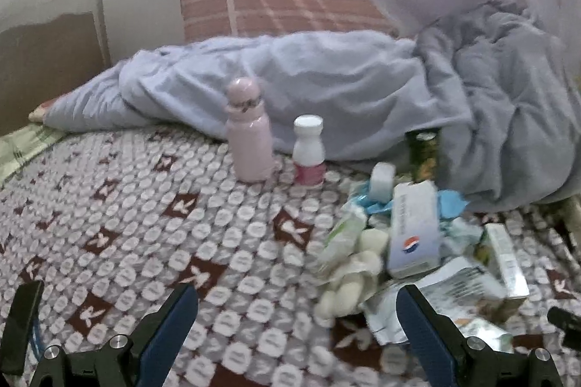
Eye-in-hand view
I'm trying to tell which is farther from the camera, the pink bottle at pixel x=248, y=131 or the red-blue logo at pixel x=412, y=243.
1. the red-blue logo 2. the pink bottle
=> 2. the pink bottle
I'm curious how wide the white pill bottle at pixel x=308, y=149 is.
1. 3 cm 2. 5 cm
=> 2. 5 cm
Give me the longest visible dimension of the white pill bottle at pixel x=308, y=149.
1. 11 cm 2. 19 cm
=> 1. 11 cm
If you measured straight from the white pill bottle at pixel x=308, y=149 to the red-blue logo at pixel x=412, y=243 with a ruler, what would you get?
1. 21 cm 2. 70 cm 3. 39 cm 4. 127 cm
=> 1. 21 cm
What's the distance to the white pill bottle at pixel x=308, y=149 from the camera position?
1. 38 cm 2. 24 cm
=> 1. 38 cm
